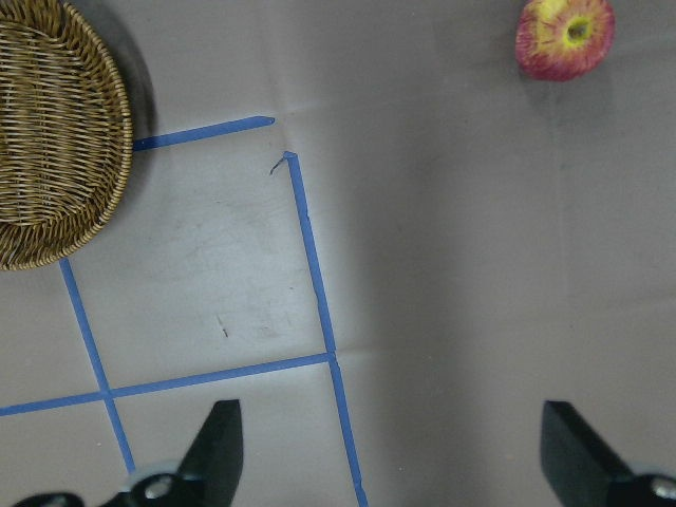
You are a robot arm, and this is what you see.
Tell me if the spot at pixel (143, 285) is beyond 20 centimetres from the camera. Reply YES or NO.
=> YES
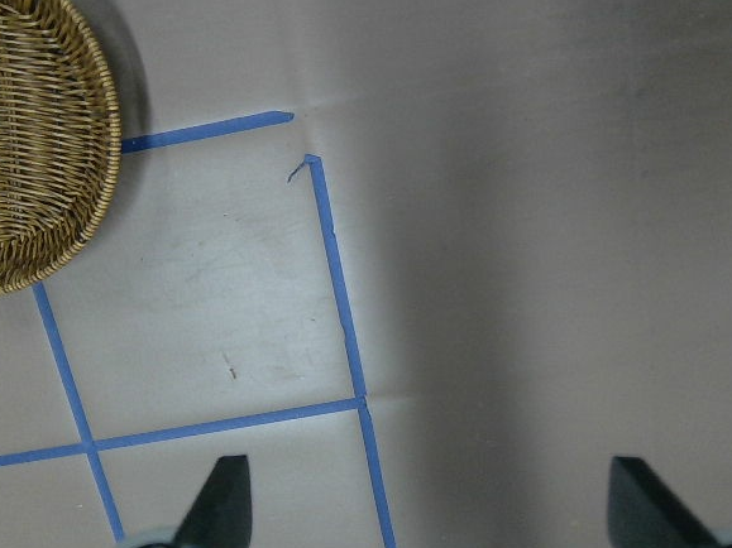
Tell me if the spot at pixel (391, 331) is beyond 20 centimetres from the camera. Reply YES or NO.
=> YES
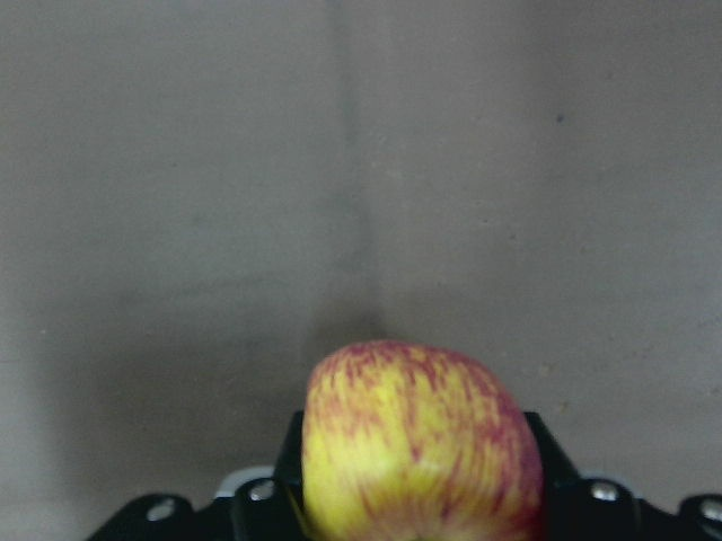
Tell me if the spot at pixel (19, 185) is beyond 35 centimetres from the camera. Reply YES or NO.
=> NO
